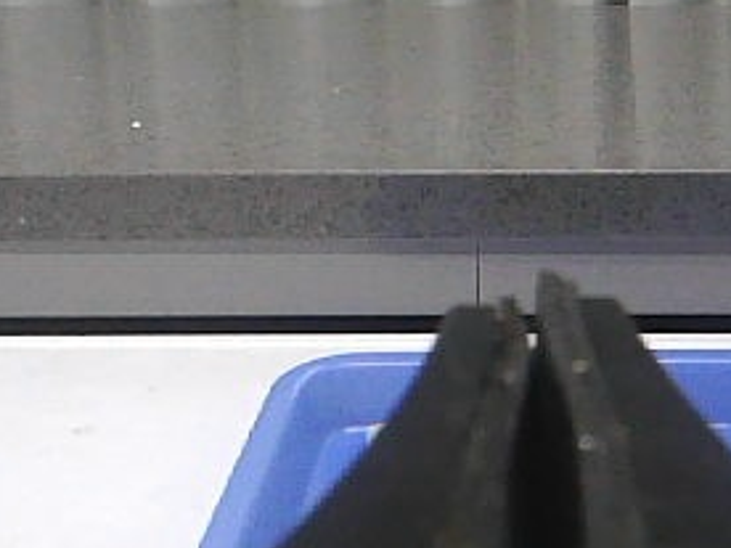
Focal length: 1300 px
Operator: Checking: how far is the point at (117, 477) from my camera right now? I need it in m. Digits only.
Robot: 0.630
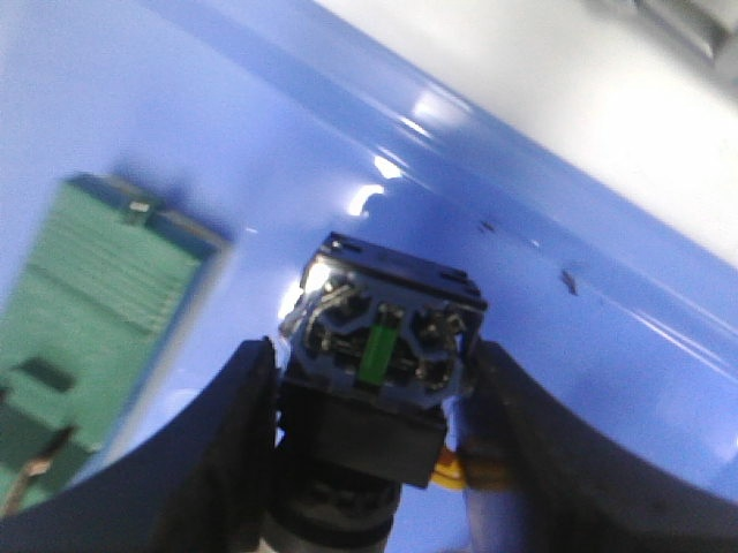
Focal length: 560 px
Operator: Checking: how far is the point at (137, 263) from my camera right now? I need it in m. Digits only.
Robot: 0.166
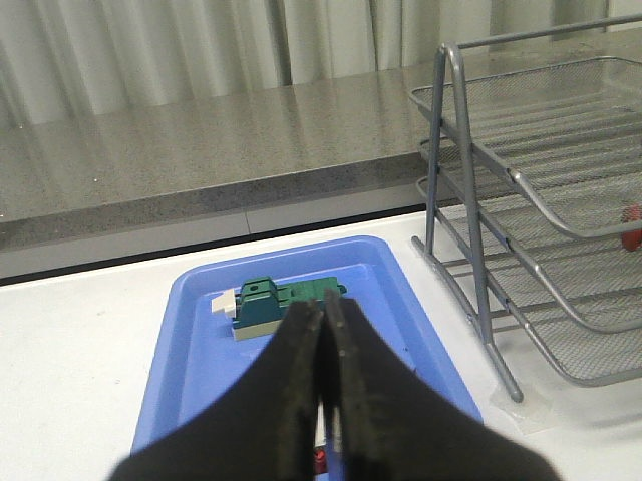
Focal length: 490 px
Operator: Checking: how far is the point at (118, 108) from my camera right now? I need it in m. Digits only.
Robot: 1.247
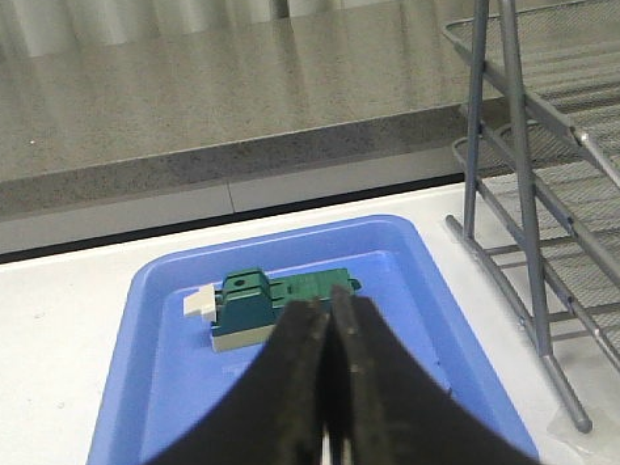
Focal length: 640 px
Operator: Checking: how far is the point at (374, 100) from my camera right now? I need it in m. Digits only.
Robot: 0.741
